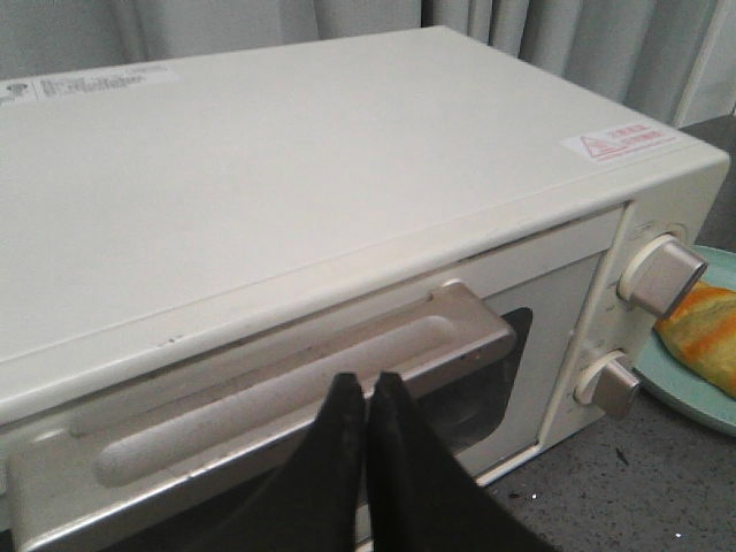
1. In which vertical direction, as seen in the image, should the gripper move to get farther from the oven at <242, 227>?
down
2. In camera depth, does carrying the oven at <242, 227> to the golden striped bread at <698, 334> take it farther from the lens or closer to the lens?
farther
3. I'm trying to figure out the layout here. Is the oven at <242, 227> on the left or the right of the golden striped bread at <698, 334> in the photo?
left
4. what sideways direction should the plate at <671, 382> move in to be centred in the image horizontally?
left
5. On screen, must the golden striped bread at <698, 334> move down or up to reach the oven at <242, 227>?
up
